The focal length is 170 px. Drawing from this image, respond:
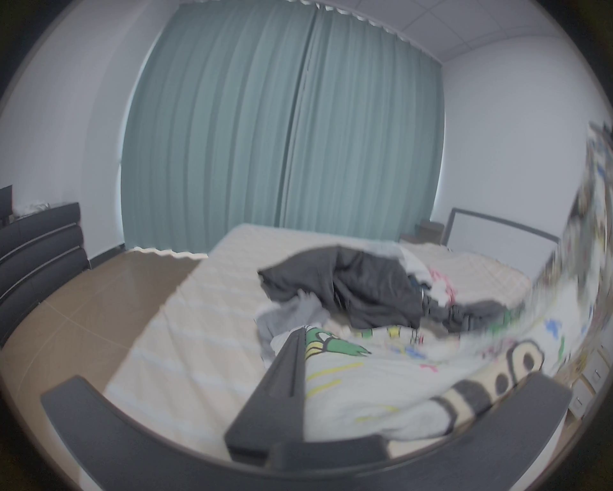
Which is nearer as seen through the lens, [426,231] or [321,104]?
[321,104]

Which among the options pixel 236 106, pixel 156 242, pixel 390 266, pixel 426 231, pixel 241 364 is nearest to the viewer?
pixel 241 364

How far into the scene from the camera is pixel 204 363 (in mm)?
185

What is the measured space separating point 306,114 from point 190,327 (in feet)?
4.967

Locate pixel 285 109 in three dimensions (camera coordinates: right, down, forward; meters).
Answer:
(-0.154, -1.084, 1.086)

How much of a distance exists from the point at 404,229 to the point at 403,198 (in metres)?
0.381

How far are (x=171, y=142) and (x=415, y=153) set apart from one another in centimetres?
234.2

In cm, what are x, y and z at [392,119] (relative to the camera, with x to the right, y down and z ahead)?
(84.6, -122.2, 124.0)

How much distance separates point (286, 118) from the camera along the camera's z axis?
43.82 inches

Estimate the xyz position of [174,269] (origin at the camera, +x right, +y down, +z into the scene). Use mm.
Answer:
(-1052, 198, 1113)

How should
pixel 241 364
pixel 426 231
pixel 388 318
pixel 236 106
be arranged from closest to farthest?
1. pixel 241 364
2. pixel 388 318
3. pixel 236 106
4. pixel 426 231

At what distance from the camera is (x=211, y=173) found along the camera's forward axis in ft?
3.823

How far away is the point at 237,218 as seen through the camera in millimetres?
1307

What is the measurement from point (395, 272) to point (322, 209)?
1.162m

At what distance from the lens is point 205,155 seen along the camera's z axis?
1111 mm

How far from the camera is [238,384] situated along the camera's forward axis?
171 mm

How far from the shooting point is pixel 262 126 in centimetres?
110.7

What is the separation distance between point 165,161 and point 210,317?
151.9 cm

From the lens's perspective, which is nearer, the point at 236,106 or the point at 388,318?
the point at 388,318

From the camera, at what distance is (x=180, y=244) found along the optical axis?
1320 millimetres

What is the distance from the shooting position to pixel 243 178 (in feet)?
3.984

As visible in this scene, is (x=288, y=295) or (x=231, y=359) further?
(x=288, y=295)

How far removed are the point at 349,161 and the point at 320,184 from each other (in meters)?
0.339
